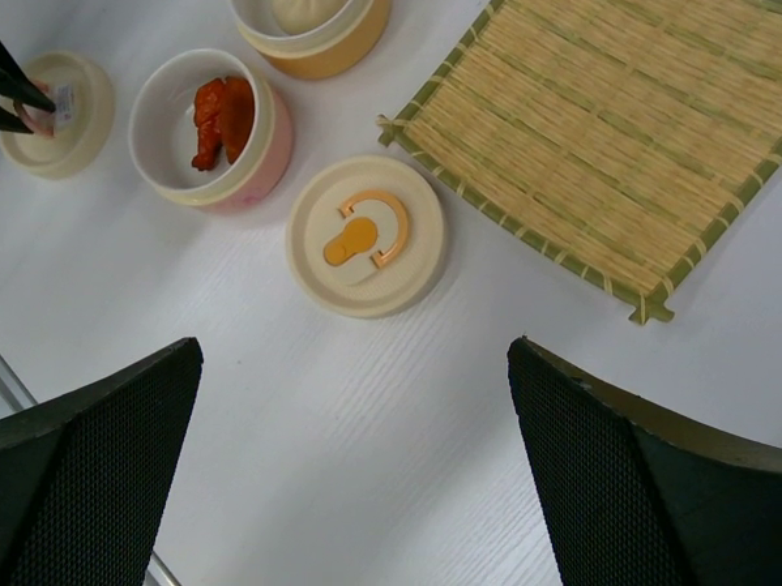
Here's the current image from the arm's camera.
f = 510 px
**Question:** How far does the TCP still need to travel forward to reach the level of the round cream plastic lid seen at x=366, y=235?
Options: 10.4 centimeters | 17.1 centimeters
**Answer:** 17.1 centimeters

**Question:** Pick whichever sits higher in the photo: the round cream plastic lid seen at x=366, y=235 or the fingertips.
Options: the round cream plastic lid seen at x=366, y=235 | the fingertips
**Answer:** the round cream plastic lid seen at x=366, y=235

